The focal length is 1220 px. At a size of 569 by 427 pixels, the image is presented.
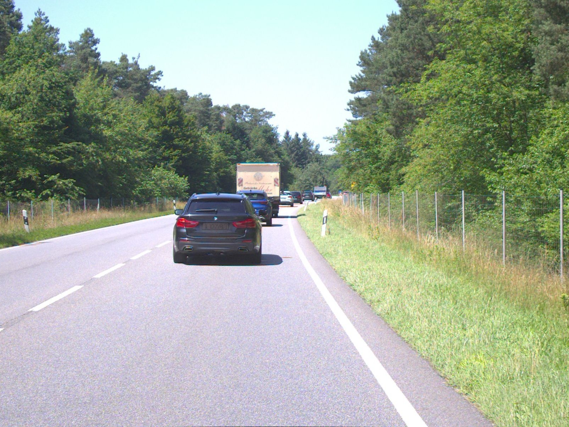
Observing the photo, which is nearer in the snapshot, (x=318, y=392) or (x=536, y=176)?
(x=318, y=392)

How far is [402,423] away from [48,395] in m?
2.64

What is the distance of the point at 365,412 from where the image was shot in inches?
333

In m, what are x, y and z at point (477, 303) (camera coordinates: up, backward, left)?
(-1.17, -16.03, -2.52)

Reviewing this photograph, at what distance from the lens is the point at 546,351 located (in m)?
11.0

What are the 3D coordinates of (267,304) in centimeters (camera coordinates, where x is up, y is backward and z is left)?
(-122, -1655, 23)

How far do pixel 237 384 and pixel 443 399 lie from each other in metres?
1.68

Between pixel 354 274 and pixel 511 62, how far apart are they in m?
20.4

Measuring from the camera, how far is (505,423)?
26.2 feet

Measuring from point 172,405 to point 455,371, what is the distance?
264 centimetres

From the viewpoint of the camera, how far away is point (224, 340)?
12.5m

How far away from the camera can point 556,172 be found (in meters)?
32.0

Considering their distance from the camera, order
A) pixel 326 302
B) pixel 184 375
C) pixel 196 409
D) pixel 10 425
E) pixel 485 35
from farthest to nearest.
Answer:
pixel 485 35 → pixel 326 302 → pixel 184 375 → pixel 196 409 → pixel 10 425

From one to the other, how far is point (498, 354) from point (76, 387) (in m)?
3.53

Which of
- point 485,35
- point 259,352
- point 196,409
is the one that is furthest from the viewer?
point 485,35

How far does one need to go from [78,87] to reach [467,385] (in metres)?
72.1

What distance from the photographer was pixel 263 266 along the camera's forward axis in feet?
80.8

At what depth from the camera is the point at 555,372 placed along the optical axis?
961 cm

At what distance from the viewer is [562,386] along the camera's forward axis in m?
8.78

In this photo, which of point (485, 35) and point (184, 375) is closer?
point (184, 375)

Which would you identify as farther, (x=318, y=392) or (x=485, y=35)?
(x=485, y=35)

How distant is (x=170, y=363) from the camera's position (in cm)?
1069

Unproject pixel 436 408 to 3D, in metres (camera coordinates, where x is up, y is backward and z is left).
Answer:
(-1.36, -8.62, -1.08)
